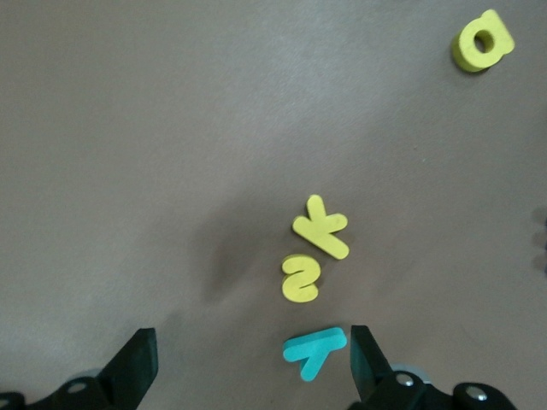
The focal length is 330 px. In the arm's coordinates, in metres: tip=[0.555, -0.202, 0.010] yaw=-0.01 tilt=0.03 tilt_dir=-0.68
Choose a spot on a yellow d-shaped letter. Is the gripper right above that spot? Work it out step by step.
Yellow d-shaped letter: at (480, 41)
Where the gripper would land: (256, 317)
Offset right in the picture ≈ 0.122 m
Offset up in the picture ≈ 0.147 m
Picture right, in the arm's axes = (cos(yaw), sin(yaw)) = (cos(-0.01), sin(-0.01)) = (1.000, -0.010)
Picture up, in the arm's axes = (-sin(yaw), cos(yaw)) = (0.010, 1.000)
Move = offset right × picture right + offset up × picture up = 0.122 × (1.000, -0.010) + 0.147 × (0.010, 1.000) = (0.123, 0.146) m
New position = tip + move = (0.555, -0.202) + (0.123, 0.146) = (0.678, -0.056) m
Distance to move = √(0.123² + 0.146²) = 0.191 m
Lined up (within 0.02 m)? 0.191 ≥ 0.02, so no
